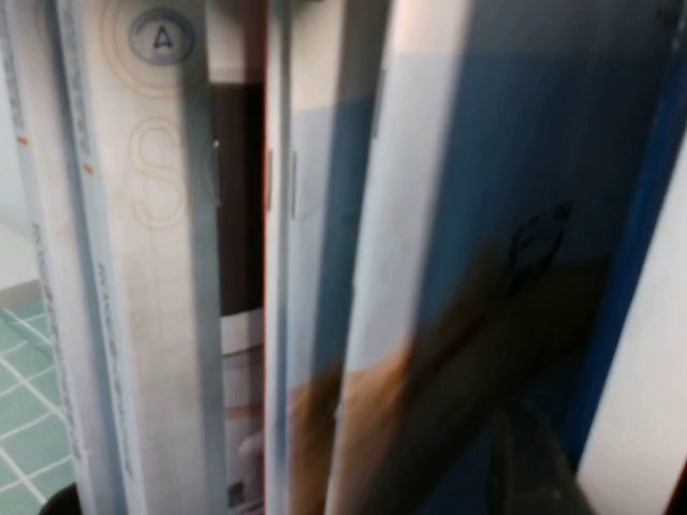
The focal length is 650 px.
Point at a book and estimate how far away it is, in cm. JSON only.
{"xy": [134, 56], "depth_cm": 12.4}
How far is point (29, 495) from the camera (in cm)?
35.1
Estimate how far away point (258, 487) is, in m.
0.186
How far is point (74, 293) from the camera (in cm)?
15.4
